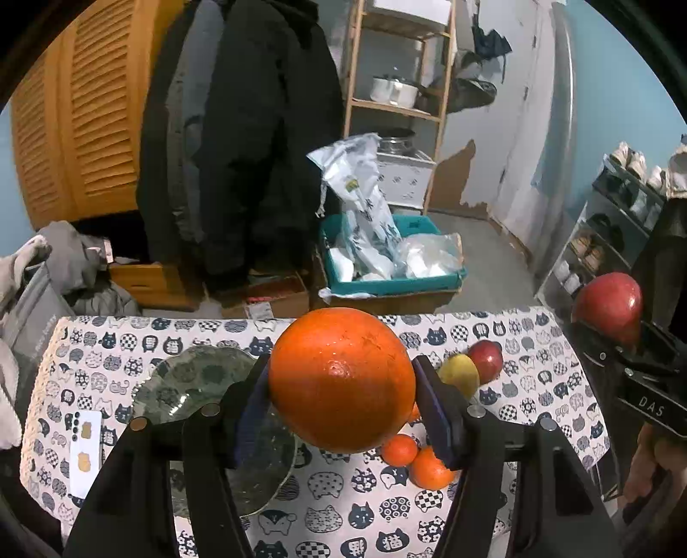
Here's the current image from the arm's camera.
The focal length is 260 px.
pixel (197, 248) depth estimate (centimetres):
58.8
nearer of the table at (536, 343) and pixel (336, 499):
pixel (336, 499)
lens-to-pixel (176, 474) distance (centimetres):
22.4
